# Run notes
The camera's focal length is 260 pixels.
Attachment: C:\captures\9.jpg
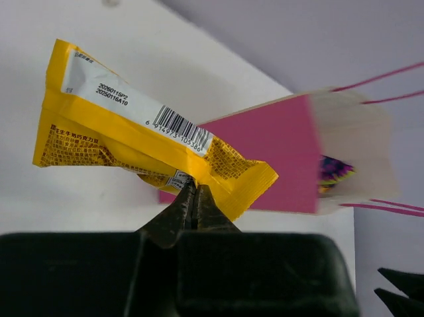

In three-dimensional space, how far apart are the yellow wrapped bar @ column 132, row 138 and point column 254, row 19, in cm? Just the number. 47.0
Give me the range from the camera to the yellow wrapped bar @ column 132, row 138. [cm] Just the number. 12.8
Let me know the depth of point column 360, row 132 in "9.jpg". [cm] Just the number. 35.9
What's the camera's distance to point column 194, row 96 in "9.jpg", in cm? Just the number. 47.3
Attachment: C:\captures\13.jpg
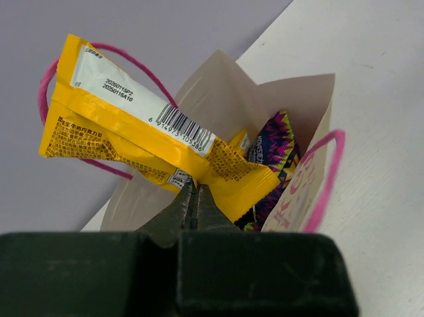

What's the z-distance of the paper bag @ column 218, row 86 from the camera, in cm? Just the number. 24.9
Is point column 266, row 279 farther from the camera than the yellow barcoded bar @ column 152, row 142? Nope.
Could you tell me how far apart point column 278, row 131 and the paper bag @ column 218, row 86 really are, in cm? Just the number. 7.2
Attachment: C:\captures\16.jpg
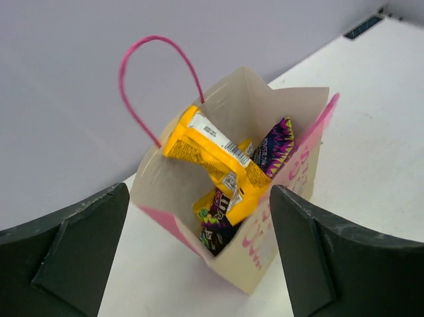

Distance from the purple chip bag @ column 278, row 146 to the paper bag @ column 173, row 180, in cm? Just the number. 13.5
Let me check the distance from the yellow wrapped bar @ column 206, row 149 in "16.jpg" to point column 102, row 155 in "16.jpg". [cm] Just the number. 36.7
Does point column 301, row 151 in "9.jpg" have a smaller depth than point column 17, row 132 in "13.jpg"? Yep.
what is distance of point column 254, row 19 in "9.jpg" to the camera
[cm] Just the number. 49.7
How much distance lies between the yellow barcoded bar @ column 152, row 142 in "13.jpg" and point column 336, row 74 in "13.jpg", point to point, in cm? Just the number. 44.8
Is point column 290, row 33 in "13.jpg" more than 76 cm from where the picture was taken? Nope.
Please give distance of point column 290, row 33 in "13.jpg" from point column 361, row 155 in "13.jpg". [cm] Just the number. 29.9
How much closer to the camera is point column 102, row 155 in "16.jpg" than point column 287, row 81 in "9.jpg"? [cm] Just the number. 9.6
